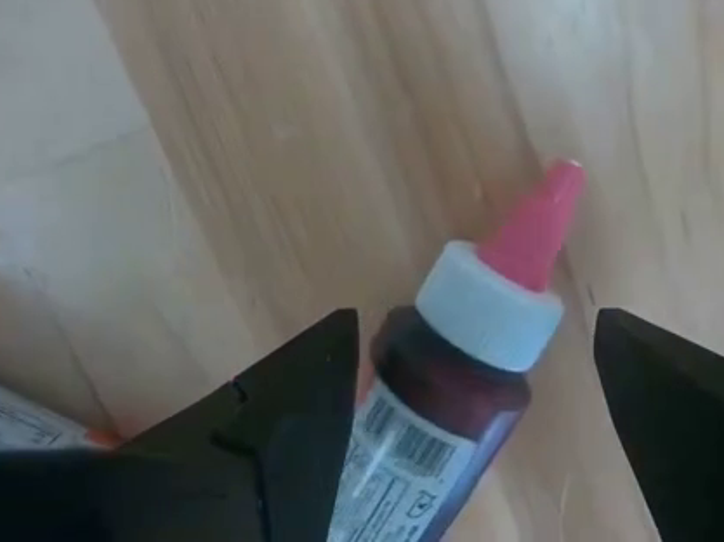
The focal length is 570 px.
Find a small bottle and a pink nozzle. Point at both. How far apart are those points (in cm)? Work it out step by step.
Small bottle: at (459, 344), depth ≈ 10.3 cm
Pink nozzle: at (519, 252), depth ≈ 10.8 cm
Offset across the image ≈ 2.0 cm
Depth offset = 10.8 - 10.3 = 0.5 cm
Distance = √(offset across the image² + depth offset²) = √(2.0² + 0.5²) = 2.1 cm
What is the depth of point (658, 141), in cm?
12.1
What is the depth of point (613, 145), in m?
0.122
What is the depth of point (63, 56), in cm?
11.8
